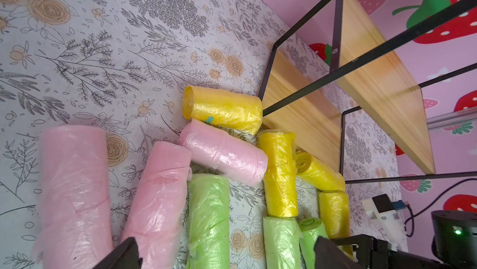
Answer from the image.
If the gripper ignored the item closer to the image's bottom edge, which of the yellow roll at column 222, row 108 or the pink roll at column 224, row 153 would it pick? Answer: the yellow roll
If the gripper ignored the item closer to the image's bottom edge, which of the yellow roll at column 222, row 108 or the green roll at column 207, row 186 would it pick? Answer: the yellow roll
